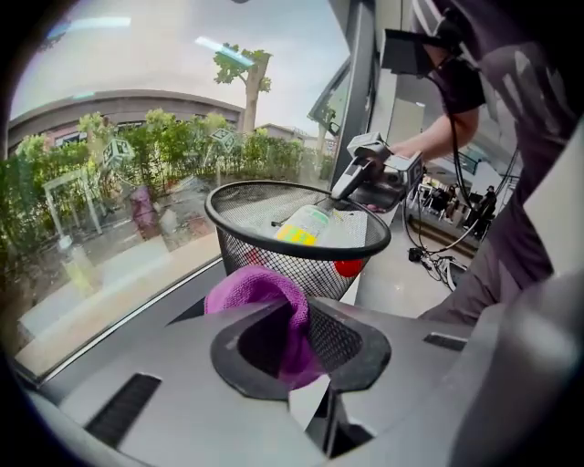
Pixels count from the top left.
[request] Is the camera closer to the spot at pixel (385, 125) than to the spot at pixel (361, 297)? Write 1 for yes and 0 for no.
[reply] 0
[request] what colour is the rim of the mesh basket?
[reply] the rim of the basket is black.
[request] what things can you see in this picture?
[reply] there's a mesh basket with a bottle and other items in it, a cloth held in a gripper, a person holding a device, some cables, and a big window with bushes and a tree outside.
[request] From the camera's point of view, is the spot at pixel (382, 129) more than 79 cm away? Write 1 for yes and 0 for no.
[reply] 1
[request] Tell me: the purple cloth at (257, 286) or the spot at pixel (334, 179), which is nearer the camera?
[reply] the purple cloth at (257, 286)
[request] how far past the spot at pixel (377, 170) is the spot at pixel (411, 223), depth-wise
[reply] 190.5 cm
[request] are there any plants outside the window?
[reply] yes, there are green bushes and a tree outside.
